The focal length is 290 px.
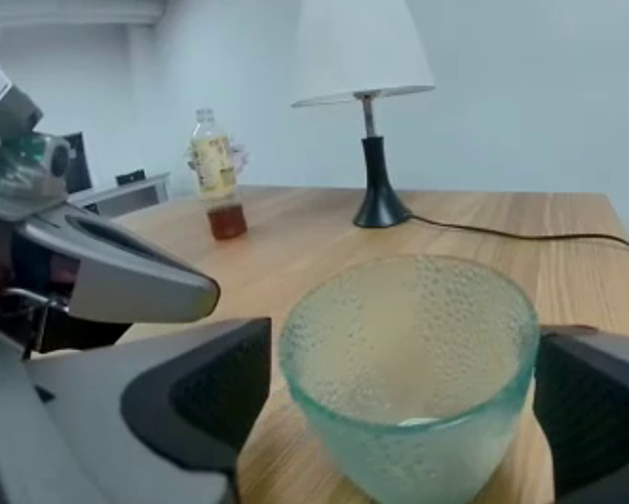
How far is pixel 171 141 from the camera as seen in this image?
280.0 centimetres

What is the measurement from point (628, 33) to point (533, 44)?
1.065 ft

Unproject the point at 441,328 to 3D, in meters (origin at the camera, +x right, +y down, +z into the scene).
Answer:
(0.045, 0.030, 0.099)

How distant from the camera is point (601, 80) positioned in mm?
489

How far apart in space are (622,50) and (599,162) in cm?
38.9

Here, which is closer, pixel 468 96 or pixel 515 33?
pixel 515 33

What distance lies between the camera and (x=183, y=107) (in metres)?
2.37

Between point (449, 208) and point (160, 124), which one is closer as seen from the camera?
point (449, 208)

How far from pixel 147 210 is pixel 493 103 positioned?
48.70 inches

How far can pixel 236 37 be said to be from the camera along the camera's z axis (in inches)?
60.43

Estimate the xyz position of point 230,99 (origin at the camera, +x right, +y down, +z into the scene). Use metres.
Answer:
(-0.618, -0.998, 1.825)

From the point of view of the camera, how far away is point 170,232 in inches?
24.42

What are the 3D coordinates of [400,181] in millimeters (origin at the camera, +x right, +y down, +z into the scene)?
(372, -307, 1203)

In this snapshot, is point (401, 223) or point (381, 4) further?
point (401, 223)

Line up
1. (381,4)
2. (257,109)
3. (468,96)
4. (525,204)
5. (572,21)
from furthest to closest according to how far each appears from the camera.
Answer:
1. (257,109)
2. (468,96)
3. (572,21)
4. (525,204)
5. (381,4)

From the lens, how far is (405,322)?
0.10 metres

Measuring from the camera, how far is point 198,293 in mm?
133

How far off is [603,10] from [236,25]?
1921 mm

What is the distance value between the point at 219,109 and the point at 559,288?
7.435ft

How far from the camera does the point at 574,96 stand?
57.3cm

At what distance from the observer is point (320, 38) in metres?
0.29

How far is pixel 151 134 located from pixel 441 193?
11.489 feet

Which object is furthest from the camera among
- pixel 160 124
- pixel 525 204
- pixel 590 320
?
pixel 160 124
